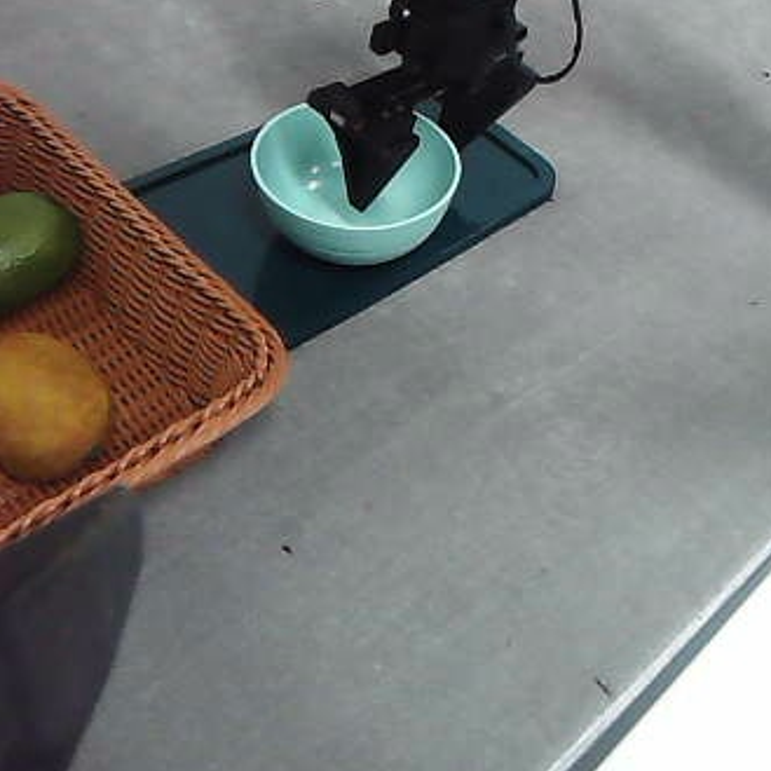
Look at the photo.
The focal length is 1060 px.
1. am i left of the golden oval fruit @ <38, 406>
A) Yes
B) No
B
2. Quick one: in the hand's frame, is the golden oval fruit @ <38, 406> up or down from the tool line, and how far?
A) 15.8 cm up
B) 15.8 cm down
B
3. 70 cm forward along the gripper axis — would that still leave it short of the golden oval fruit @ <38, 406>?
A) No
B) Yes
A
